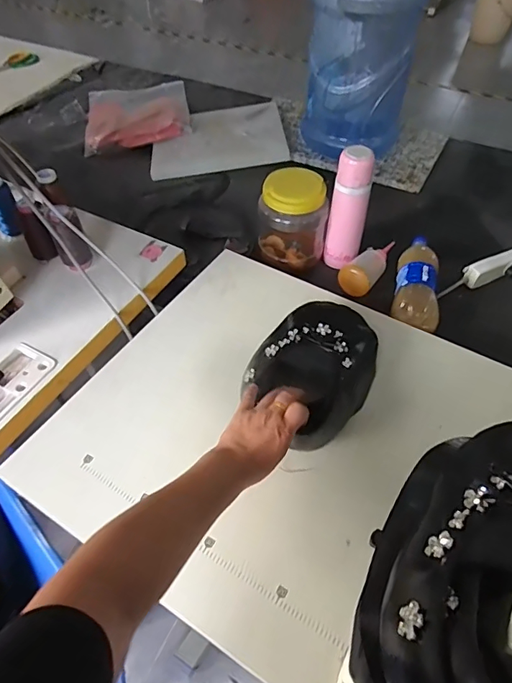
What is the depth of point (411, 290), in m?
0.83
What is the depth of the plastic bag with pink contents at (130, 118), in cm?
134.2
